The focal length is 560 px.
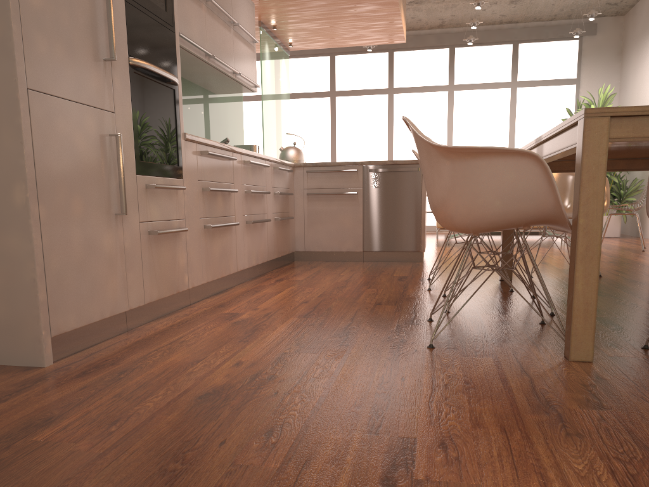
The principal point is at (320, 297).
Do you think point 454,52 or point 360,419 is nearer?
point 360,419

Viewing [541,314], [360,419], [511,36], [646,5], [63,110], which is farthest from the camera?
[511,36]

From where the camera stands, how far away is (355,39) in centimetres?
724

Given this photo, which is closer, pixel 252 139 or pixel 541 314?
pixel 541 314

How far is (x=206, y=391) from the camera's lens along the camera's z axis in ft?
5.29

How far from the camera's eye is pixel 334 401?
152 centimetres

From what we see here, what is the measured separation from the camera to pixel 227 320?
2601mm

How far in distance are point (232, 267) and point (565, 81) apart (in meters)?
7.91

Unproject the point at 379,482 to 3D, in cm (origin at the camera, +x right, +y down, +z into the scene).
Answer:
(11, 35, 108)

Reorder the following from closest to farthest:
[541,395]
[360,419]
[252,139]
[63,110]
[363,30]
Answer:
[360,419] < [541,395] < [63,110] < [363,30] < [252,139]

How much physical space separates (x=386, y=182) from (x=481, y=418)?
3823 mm

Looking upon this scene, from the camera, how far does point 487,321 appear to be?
8.20ft

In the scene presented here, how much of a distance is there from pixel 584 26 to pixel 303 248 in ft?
22.7

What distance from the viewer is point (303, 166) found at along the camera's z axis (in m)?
5.09

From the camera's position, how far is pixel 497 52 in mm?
9278

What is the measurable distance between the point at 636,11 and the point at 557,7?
1139 millimetres

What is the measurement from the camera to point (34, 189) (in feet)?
5.93

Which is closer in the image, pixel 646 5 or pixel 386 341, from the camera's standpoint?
pixel 386 341

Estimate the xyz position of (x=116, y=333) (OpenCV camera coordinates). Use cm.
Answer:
(-85, 15, 232)

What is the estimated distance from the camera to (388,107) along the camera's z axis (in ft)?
32.0

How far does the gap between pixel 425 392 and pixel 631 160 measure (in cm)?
279

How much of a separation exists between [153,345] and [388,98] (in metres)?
8.61

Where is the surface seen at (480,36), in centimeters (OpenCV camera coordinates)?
(265, -432, 925)
